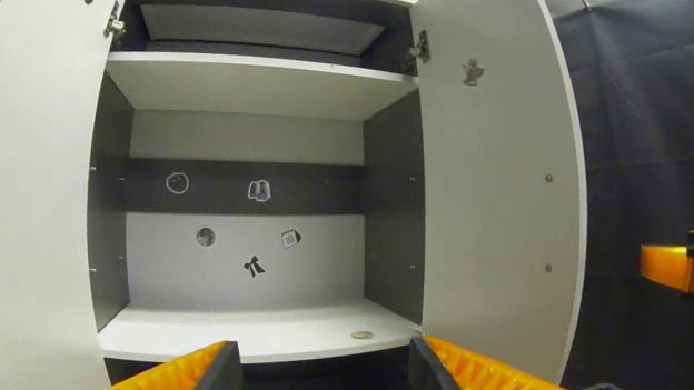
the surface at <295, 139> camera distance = 70 cm.
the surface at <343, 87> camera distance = 55 cm.
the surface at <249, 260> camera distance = 66 cm.
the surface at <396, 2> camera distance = 51 cm.
